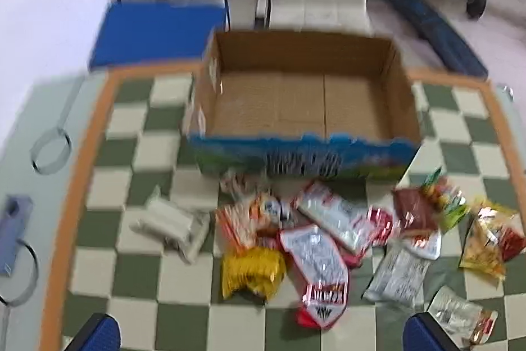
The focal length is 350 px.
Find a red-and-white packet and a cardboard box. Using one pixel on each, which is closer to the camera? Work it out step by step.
Red-and-white packet: at (315, 254), depth ≈ 46.1 cm
Cardboard box: at (281, 102), depth ≈ 58.3 cm
Comparison: 46.1 < 58.3
Closer: red-and-white packet
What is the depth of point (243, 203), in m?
0.490
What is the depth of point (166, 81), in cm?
62.8
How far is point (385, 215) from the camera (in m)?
0.499
